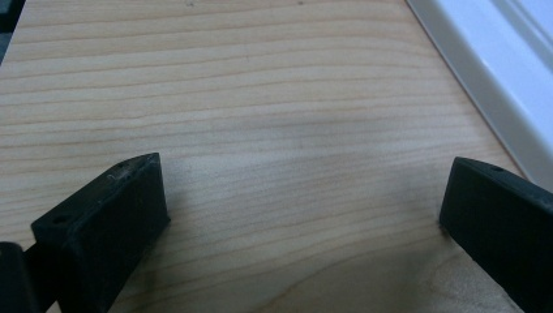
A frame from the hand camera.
The spot at pixel 389,266 is at a depth of 90 millimeters.
The spot at pixel 148,282 is at a depth of 87 millimeters.
The spot at pixel 26,202 is at a depth of 97 millimeters.
The spot at pixel 73,80 is at a depth of 119 millimeters.
The spot at pixel 328,251 is at a depth of 92 millimeters.
